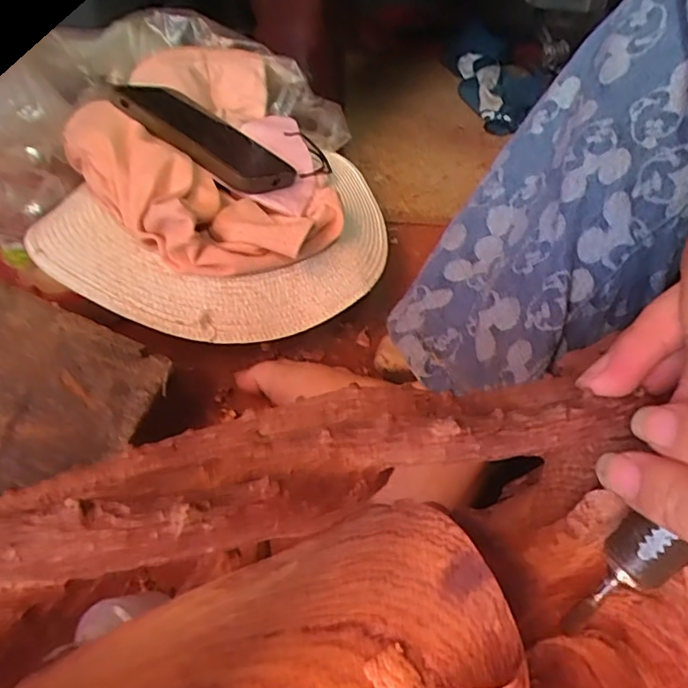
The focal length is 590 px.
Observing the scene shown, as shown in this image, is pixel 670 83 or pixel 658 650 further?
pixel 670 83

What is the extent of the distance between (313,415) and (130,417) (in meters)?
0.241

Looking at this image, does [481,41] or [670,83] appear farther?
[481,41]

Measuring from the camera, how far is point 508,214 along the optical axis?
0.399 m

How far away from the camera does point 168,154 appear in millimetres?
441

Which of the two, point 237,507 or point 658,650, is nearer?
point 237,507

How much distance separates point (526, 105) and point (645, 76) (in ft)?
1.844

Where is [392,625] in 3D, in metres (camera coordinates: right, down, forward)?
(0.011, 0.064, 0.135)

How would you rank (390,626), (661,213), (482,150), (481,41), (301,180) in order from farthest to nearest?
(481,41) > (482,150) > (301,180) > (661,213) > (390,626)

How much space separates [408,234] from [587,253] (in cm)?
33.1

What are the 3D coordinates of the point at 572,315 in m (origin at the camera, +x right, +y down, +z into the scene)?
(0.135, -0.017, 0.348)

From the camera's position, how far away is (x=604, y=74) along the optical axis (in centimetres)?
36.1

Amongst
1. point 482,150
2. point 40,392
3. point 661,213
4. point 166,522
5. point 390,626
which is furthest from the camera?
point 482,150

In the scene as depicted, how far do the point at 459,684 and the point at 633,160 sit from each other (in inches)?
12.45

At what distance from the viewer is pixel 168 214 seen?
15.91 inches

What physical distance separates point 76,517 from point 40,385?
329mm

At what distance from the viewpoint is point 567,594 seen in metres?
0.177

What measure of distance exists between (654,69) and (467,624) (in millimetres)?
348

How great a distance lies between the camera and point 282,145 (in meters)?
0.532

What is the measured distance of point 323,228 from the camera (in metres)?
0.477

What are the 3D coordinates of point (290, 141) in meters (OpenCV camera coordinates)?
(-0.049, -0.185, 0.540)

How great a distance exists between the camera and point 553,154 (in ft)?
1.276

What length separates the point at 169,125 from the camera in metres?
0.462
